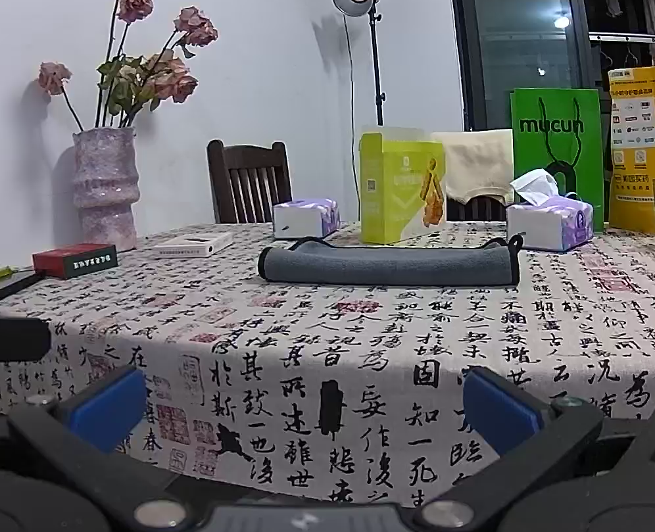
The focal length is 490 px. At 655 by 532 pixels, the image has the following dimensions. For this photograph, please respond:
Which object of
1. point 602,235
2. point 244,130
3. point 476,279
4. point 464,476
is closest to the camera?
point 464,476

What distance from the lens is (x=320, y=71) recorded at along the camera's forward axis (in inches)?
82.73

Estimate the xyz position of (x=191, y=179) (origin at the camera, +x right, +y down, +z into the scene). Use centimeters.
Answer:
(-37.1, -23.5, 129.0)

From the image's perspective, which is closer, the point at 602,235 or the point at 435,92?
the point at 602,235

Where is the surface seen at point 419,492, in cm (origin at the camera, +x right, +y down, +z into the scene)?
(6.7, 16.2, 32.1)

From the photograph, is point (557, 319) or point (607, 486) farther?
point (557, 319)

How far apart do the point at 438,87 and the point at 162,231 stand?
1.603 m

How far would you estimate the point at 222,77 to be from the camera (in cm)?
140.2

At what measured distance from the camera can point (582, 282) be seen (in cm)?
48.8

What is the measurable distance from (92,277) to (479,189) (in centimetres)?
140.7

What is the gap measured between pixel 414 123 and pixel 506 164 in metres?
0.716

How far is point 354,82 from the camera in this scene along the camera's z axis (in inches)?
87.54

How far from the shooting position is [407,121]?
227.1cm

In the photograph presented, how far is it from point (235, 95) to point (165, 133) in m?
0.381

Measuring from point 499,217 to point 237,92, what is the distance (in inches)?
40.28

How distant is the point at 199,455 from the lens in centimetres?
39.0

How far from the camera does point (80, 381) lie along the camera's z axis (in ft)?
1.452

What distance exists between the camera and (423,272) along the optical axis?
51.6cm

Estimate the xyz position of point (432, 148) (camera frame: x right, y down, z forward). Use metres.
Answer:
(0.197, -0.217, 0.882)

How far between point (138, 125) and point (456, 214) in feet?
3.796

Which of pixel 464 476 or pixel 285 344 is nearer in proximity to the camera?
pixel 464 476

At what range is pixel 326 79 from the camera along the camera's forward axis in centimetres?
216.3

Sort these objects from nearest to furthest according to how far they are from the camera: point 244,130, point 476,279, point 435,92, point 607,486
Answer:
point 607,486 < point 476,279 < point 244,130 < point 435,92
